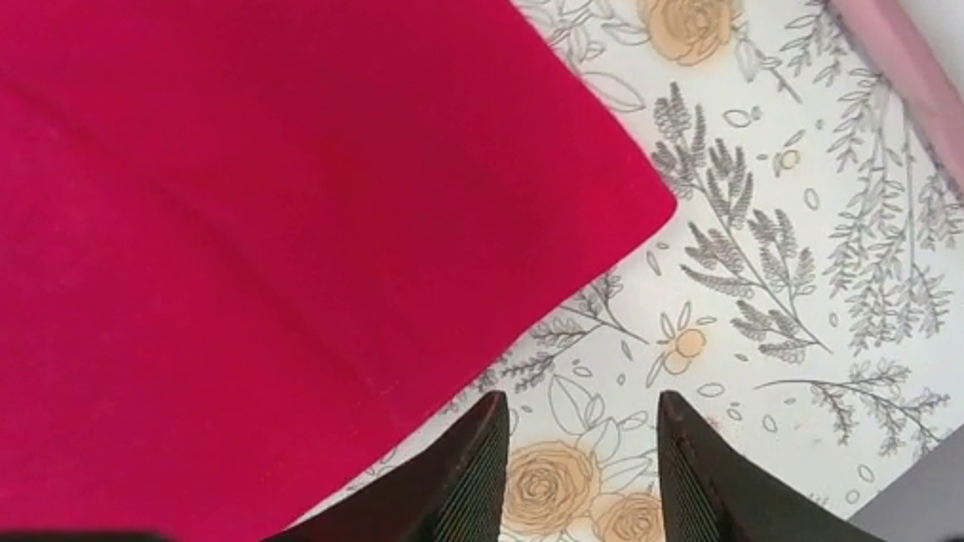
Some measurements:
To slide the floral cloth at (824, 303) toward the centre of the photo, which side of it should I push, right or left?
Right.
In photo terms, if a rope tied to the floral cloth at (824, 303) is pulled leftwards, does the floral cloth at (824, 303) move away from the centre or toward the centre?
Toward the centre.
